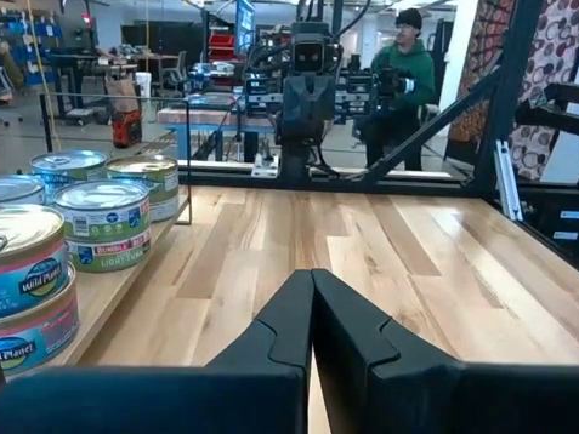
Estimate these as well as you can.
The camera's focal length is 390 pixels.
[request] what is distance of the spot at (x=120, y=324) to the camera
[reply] 360 mm
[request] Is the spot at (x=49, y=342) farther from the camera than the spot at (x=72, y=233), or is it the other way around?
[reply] the spot at (x=72, y=233)
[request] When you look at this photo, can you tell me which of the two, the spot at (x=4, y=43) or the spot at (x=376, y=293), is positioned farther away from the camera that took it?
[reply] the spot at (x=4, y=43)
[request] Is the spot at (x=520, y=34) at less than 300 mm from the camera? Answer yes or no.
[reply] no
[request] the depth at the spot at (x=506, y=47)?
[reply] 685 mm
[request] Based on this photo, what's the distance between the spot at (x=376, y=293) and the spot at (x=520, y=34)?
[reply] 551 mm
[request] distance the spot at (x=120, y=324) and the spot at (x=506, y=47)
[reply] 736 mm
